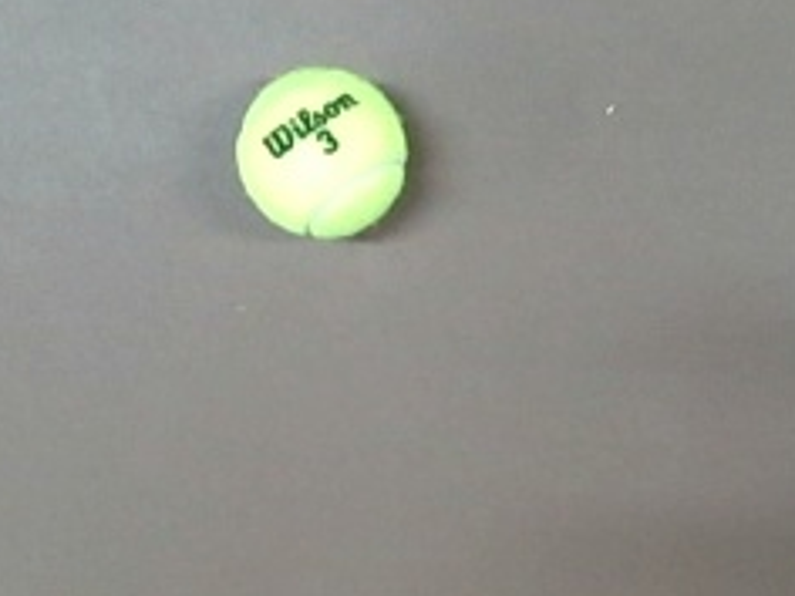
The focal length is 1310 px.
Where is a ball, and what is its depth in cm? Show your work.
Position in the image: (318, 156)
Edges: (234, 153), (409, 153)
Apparent size = 409 - 234 = 175 px
True size ~ 7.0 cm
Depth = focal length * true size / apparent size = 1310 * 7.0 / 175 = 52.4 cm
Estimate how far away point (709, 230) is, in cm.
57.3
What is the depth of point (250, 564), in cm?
60.7
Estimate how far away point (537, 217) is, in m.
0.57
